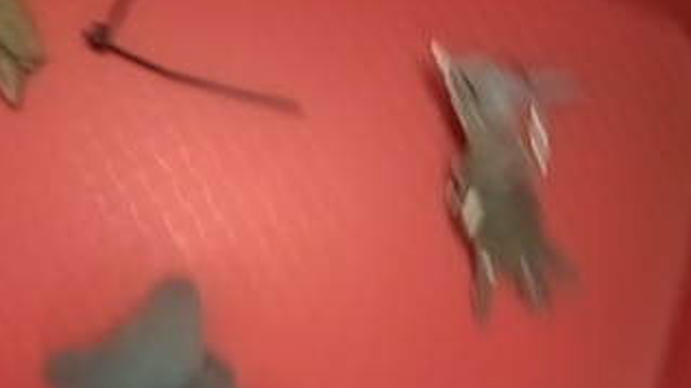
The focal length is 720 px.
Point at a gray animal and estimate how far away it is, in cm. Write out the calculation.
Position in the image: (491, 197)
Edge pixels: (475, 60), (519, 292)
Span in the image = √((519 - 475)² + (292 - 60)²) = 236 px
Physical span ≈ 8.7 cm
Depth = focal length × physical span / span in the image = 720 × 8.7 / 236 = 26.5 cm
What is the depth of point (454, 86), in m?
0.259
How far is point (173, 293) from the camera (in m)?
0.248
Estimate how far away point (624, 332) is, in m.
0.272
